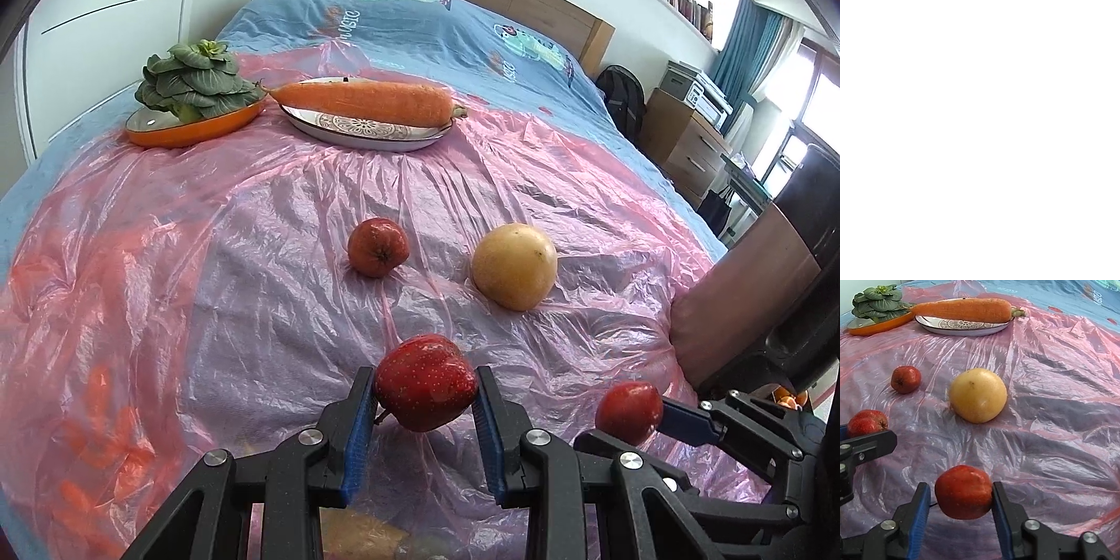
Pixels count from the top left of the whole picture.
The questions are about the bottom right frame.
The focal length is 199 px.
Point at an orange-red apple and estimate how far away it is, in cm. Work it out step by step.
Pixel: (963, 492)
Edge pixels: (934, 492), (992, 492)
Apparent size = 992 - 934 = 58 px
Real size: about 3.2 cm
Distance = focal length * real size / apparent size = 199 * 3.2 / 58 = 11.0 cm
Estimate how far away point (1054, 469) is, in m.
0.146
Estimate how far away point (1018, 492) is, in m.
0.138
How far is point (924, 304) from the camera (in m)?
0.311
